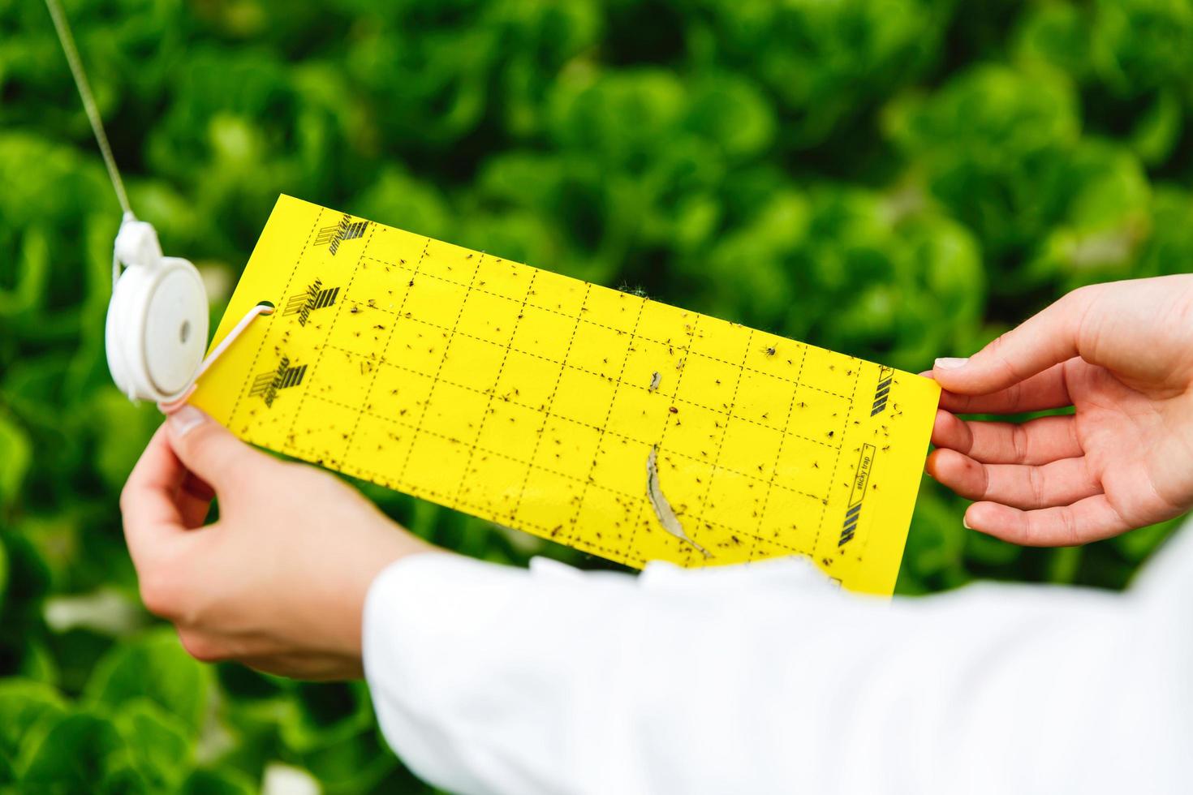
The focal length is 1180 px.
longest side of the yellow sticky trap @ column 568, row 404 ... 24.7 centimeters
the yellow sticky trap @ column 568, row 404 est. width ... 8.8 centimeters
3D dist the yellow sticky trap @ column 568, row 404 to the white plastic reel @ column 154, row 319 ... 13.8 centimeters
depth reading for the yellow sticky trap @ column 568, row 404 ... 41.2 centimeters
object length the white plastic reel @ column 154, row 319 ... 5.6 centimeters
the white plastic reel @ column 154, row 319 distance from lens ... 36.4 centimeters
